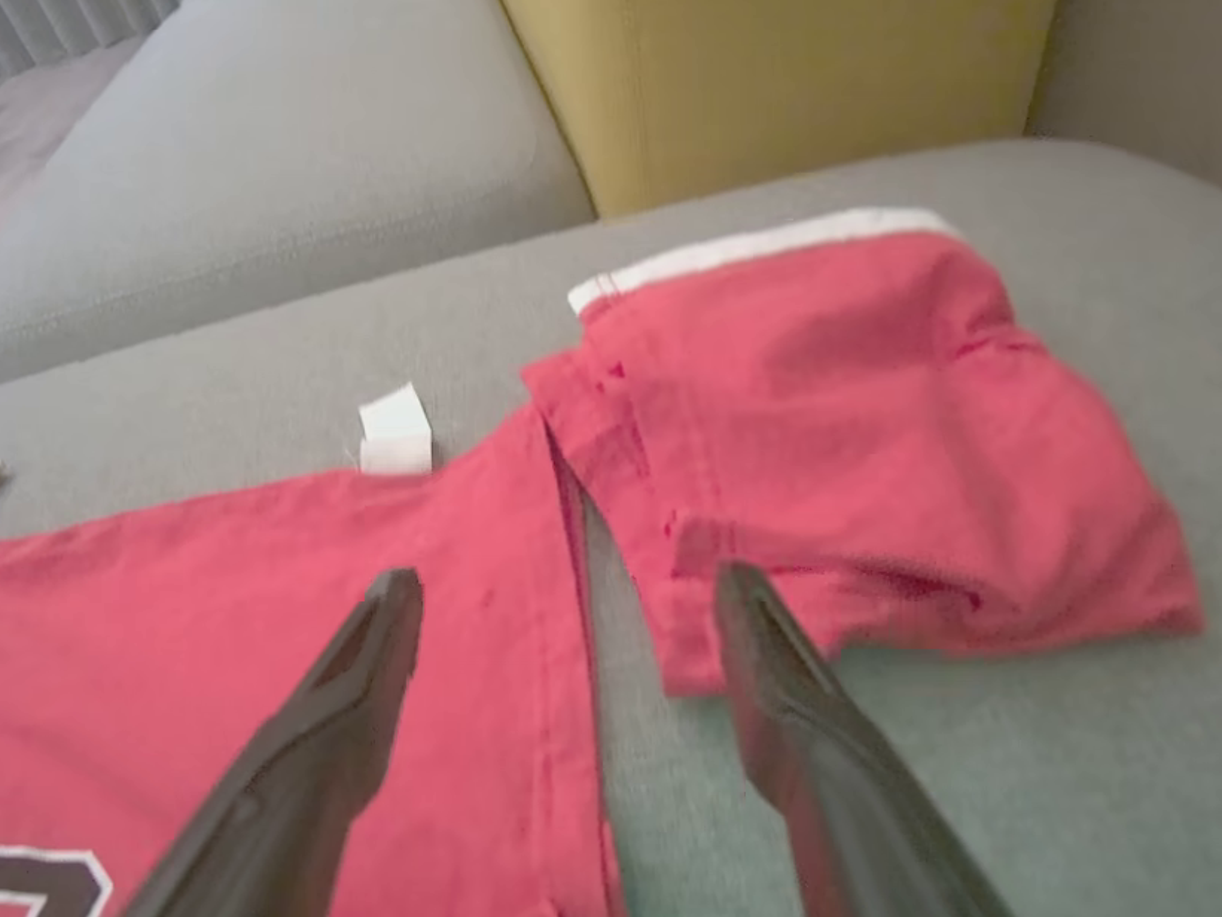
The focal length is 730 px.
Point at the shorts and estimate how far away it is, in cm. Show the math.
Position in the image: (883, 426)
Edges: (578, 477), (1110, 410)
Size in the image = √((1110 - 578)² + (477 - 410)²) = 536 px
Actual size ≈ 15.5 cm
Distance = focal length × actual size / size in the image = 730 × 15.5 / 536 = 21.1 cm
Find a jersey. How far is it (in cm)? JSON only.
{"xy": [200, 651], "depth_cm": 23.8}
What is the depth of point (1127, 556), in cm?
18.3
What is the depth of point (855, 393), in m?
0.214
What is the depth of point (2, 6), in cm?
286.5
